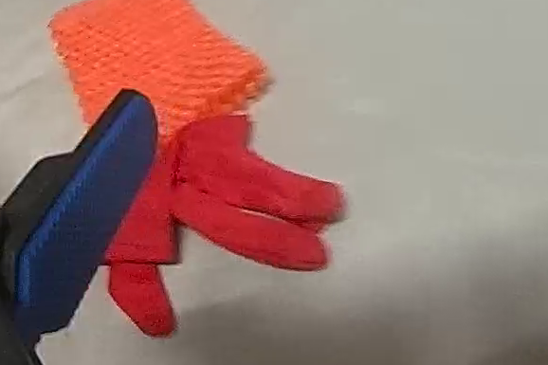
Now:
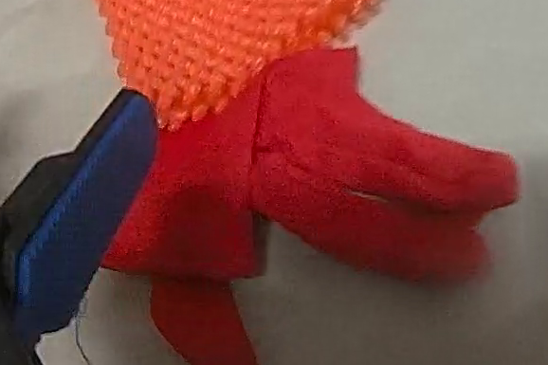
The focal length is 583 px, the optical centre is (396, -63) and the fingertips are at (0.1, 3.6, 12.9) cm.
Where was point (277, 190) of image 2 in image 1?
[190, 206]
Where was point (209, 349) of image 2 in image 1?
[144, 309]
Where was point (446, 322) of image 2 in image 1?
[300, 296]
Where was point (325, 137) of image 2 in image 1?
[221, 173]
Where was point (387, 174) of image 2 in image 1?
[260, 197]
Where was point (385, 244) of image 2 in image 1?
[259, 242]
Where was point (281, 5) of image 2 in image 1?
[197, 86]
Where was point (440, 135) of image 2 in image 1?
[295, 171]
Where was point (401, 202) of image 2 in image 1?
[269, 215]
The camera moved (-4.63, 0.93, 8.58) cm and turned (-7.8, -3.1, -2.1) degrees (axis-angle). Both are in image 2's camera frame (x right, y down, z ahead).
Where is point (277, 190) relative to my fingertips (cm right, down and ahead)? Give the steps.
Match in image 1: (190, 206)
Lens distortion: too large to triangulate
Estimated depth ≈ 15.4 cm
Right of the camera ≈ -3.4 cm
Down from the camera ≈ 7.3 cm
From the fingertips = (right, down, depth) - fingertips = (-3.4, 7.3, 15.4) - (0.1, 3.6, 12.9) = (-3.5, 3.7, 2.5) cm
Is that point where the fingertips would close? no
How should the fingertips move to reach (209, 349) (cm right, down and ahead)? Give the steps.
Match in image 1: (144, 309)
Lens distortion: too large to triangulate
Estimated depth ≈ 12.4 cm
Right of the camera ≈ -5.1 cm
Down from the camera ≈ 11.3 cm
From the fingertips = (right, down, depth) - fingertips = (-5.1, 11.3, 12.4) - (0.1, 3.6, 12.9) = (-5.2, 7.7, -0.5) cm
Is that point where the fingertips would close? no
